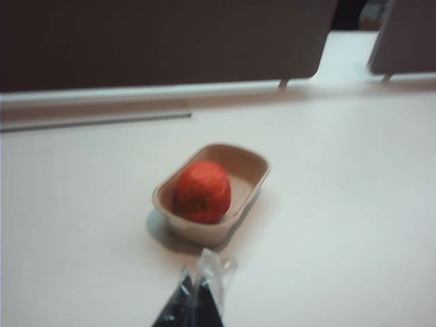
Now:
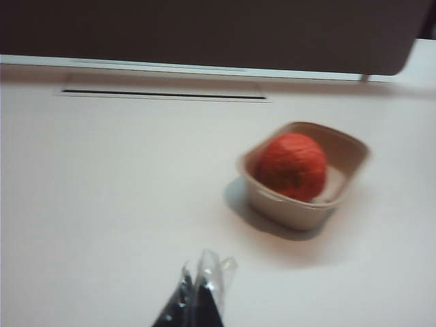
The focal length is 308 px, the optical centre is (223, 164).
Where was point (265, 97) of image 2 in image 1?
[191, 115]
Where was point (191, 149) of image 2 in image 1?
[118, 180]
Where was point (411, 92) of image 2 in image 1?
[324, 94]
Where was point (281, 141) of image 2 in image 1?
[191, 170]
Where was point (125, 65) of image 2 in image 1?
[51, 94]
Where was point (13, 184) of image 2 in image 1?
out of view
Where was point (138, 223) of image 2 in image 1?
[66, 263]
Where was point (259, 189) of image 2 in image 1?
[170, 220]
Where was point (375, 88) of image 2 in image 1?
[293, 93]
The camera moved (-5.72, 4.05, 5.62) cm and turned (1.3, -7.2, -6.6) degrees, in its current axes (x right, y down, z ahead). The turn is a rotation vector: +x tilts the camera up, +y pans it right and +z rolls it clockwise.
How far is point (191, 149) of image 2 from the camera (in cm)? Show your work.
Match in image 1: (118, 180)
Lens distortion: small
Without the rotation = (118, 180) rotated by (-1.3, 7.2, 6.6) degrees = (158, 177)
Shift in x = 158 - 191 = -33 px
Pixels from centre = 158 - 223 = -65 px
Depth = (focal length * move right - pixels from centre * move ahead) / shift = (308 * (-5.72) - (-65) * 5.62) / (-33) = (-1761.76 - (-365.3)) / (-33) = -1396.46 / (-33) = 42.3 cm
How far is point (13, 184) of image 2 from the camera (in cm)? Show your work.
Match in image 1: out of view, so can't triangulate
Depth ~ 33.0 cm
